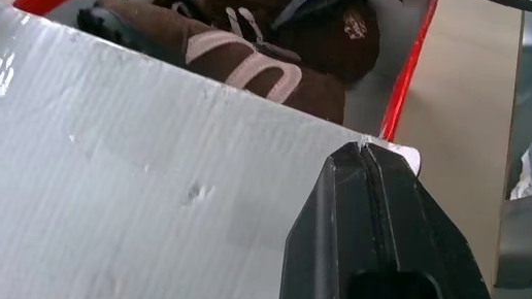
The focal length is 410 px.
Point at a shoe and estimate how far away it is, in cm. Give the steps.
Pixel: (215, 54)
Edges: (92, 7), (344, 101)
Apparent size = sqrt((344 - 92)**2 + (101 - 7)**2) = 269 px
Actual size ~ 12.9 cm
Depth = focal length * actual size / apparent size = 410 * 12.9 / 269 = 19.7 cm
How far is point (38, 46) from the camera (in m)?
0.154
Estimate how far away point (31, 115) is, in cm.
14.5
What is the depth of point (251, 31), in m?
0.241
